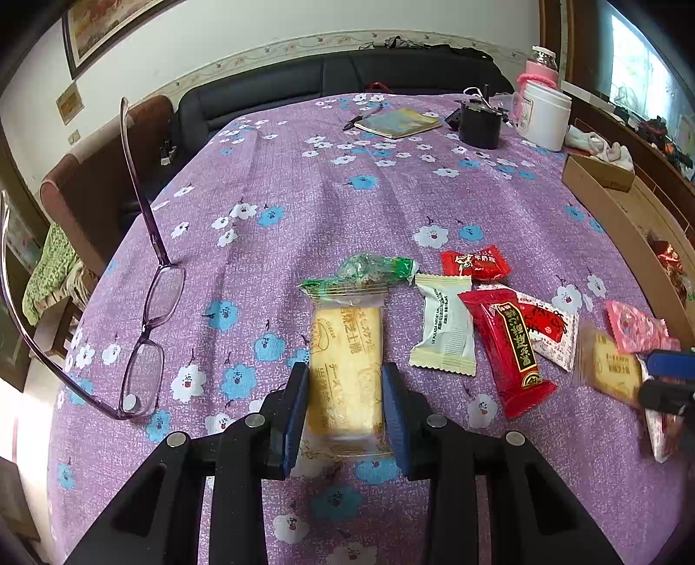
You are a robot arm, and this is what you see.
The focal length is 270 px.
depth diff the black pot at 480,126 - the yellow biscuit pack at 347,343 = 124 millimetres
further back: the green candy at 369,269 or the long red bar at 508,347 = the green candy
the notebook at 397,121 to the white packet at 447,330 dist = 336 millimetres
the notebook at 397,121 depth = 318 millimetres
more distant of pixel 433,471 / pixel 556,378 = pixel 556,378
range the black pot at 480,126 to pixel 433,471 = 359 millimetres
